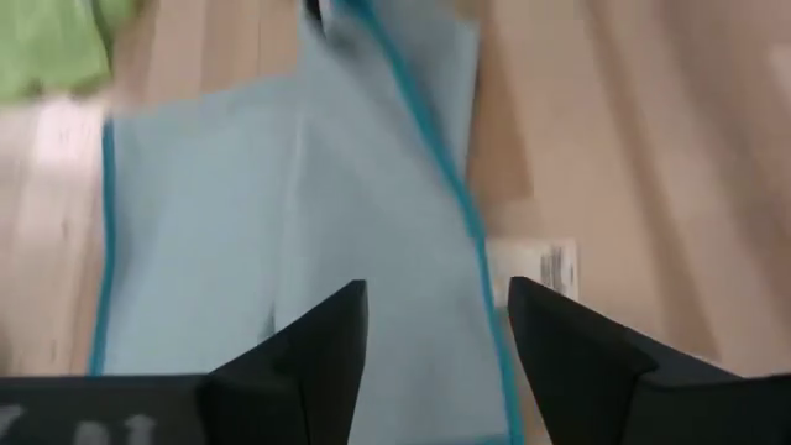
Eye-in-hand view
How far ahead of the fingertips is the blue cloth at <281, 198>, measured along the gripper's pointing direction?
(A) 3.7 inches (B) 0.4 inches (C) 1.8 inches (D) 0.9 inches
(A)
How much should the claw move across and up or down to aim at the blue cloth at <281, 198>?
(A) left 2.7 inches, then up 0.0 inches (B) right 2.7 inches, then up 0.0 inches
(A)
